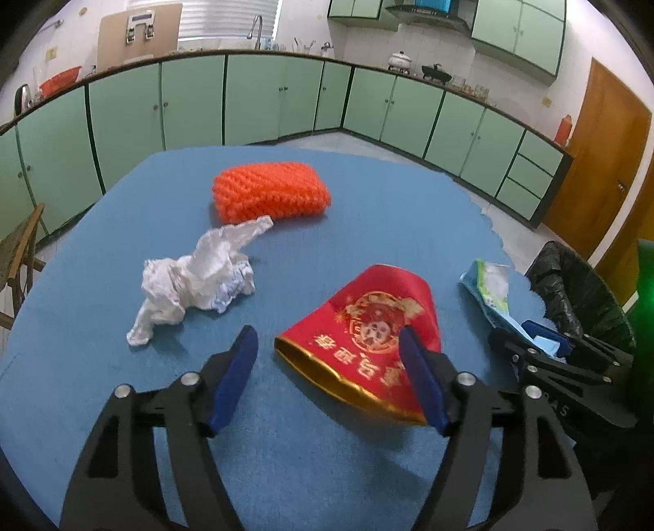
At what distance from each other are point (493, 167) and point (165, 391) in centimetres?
220.3

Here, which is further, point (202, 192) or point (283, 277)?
point (202, 192)

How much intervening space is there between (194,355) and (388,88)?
2.40m

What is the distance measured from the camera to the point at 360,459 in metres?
0.10

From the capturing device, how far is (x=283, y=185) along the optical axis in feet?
0.65

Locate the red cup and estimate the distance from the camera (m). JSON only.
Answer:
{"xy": [363, 339], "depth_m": 0.126}

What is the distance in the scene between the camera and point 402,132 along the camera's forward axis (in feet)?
6.34

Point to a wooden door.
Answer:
[601,163]

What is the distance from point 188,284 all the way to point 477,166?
2.17 metres

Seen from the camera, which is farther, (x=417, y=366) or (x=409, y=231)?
(x=409, y=231)

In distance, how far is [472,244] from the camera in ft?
0.83

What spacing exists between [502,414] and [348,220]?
0.21 metres

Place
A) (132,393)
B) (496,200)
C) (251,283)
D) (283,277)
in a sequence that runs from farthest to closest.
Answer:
(496,200) → (283,277) → (251,283) → (132,393)

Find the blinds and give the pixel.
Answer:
(229, 18)

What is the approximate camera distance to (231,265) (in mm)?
149

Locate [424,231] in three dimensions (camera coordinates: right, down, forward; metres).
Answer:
(0.102, -0.040, 0.255)

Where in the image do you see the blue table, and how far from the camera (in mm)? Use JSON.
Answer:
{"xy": [368, 213], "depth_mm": 261}

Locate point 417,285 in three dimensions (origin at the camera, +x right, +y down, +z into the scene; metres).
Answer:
(0.046, 0.009, 0.127)

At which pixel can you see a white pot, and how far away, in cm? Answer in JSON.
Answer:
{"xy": [399, 61], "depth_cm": 168.9}

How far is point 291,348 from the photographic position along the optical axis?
124 mm

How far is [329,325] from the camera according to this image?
0.13m

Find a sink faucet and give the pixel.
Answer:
(259, 32)

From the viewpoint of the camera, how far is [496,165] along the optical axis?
1.55 meters
